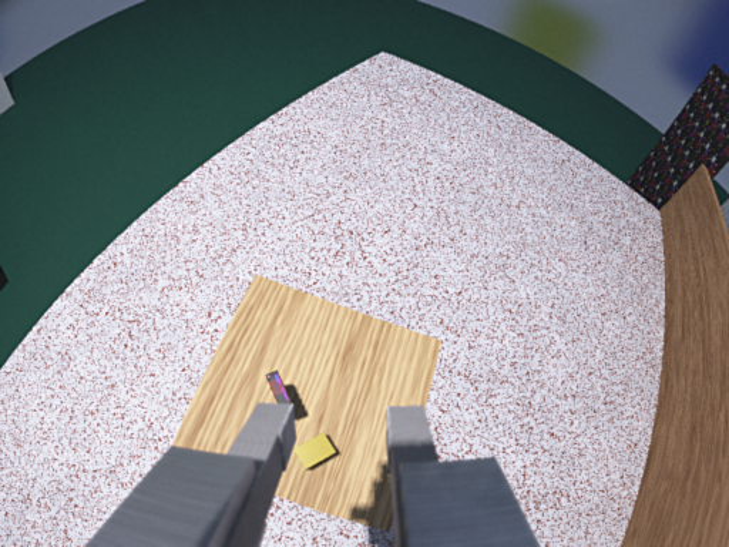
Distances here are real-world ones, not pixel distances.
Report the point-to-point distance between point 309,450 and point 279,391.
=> 9 cm
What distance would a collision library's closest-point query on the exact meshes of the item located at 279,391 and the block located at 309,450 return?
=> 4 cm
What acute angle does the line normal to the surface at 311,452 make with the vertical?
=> 0 deg
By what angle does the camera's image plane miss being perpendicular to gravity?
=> 32 deg
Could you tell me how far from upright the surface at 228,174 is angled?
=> 90 deg
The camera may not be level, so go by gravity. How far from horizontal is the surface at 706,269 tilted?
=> 90 deg
